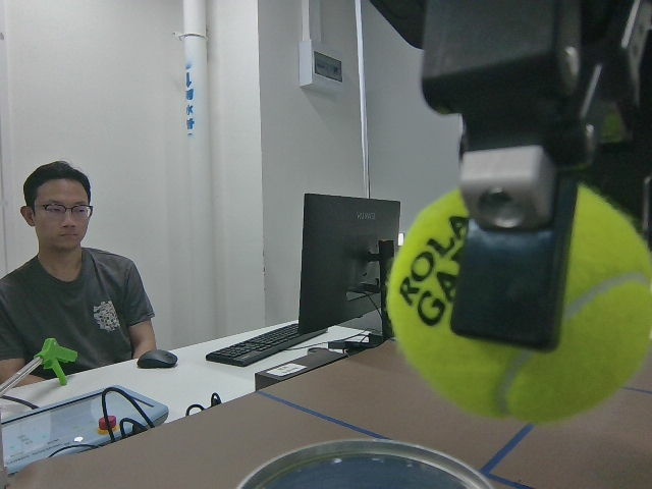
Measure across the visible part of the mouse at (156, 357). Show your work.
Physical span ≈ 9.9 cm
Opposite edges: (137, 359), (176, 357)
Apparent span = √((176 − 137)² + (359 − 357)²) = 39 px
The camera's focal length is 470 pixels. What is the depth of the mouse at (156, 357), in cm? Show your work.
Distance = focal length × physical span ÷ apparent span = 470 × 9.9 ÷ 39 = 119.3 cm
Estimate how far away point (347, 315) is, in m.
1.208
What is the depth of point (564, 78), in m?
0.082
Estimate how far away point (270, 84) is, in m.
2.440
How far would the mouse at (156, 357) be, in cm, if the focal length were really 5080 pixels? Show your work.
Distance = focal length × physical span ÷ apparent span = 5080 × 9.9 ÷ 39 = 1289.5 cm
